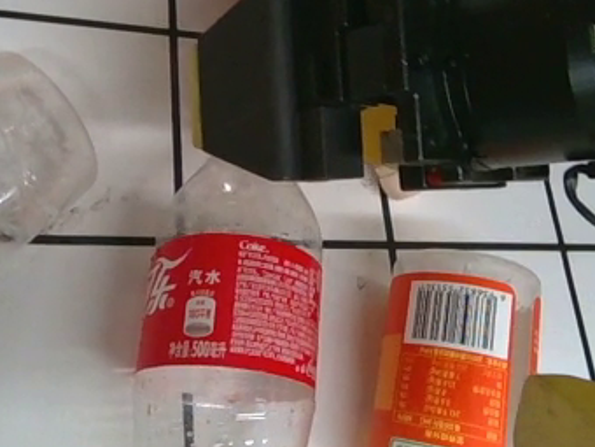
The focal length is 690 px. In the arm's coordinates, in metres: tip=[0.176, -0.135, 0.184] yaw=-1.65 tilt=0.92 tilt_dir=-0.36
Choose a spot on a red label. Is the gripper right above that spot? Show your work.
Red label: pixel (231, 298)
Going straight down, the gripper lands at: (74, 433)
Gap right in the picture ≈ 0.039 m
Gap up in the picture ≈ 0.040 m
Picture right, in the arm's axes = (cos(yaw), sin(yaw)) = (cos(-1.65), sin(-1.65)) = (-0.079, -0.997)
Picture up, in the arm's axes = (-sin(yaw), cos(yaw)) = (0.997, -0.079)
Move = gap right × picture right + gap up × picture up = 0.039 × (-0.079, -0.997) + 0.040 × (0.997, -0.079) = (0.037, -0.042) m
New position = tip + move = (0.176, -0.135) + (0.037, -0.042) = (0.213, -0.177) m
Length of the move = √(0.037² + (-0.042)²) = 0.056 m
Lined up (within 0.02 m)? 0.056 ≥ 0.02, so no
